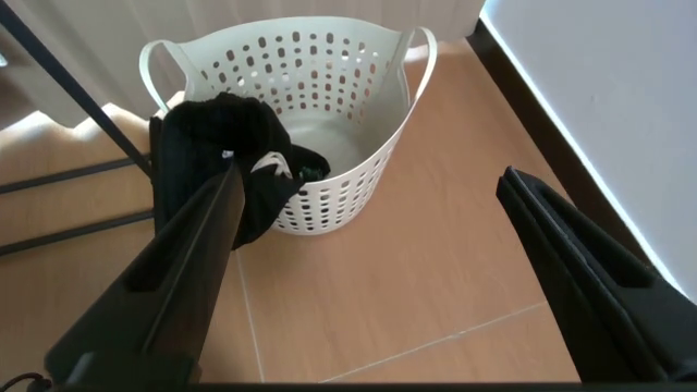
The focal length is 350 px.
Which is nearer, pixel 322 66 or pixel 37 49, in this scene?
pixel 37 49

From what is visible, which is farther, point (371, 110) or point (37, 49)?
point (371, 110)

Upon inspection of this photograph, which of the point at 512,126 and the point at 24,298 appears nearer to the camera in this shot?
the point at 24,298

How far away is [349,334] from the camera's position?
71.5cm

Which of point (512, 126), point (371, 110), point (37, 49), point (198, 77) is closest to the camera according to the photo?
point (37, 49)

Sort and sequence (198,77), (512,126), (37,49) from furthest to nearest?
(512,126), (198,77), (37,49)

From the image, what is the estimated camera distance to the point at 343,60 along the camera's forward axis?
0.752 m

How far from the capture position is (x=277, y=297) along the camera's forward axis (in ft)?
2.444

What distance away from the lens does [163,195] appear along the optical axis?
47.7cm

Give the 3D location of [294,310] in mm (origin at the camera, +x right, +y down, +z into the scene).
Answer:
(-103, 245, 733)

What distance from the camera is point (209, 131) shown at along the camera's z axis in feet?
1.643

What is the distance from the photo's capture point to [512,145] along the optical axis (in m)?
0.956

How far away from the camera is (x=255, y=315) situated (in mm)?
727

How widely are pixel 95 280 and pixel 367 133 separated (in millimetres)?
678

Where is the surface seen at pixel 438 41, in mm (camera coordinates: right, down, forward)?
(293, -469, 1097)

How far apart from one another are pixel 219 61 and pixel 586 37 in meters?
0.776

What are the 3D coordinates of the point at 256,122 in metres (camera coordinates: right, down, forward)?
(-0.123, -0.098, 0.496)

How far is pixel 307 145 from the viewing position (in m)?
0.917

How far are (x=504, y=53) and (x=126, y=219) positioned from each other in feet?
3.517

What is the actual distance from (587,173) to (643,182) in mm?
119

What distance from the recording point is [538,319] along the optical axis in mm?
742

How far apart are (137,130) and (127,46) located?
0.232m

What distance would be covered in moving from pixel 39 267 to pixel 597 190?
1.270 m
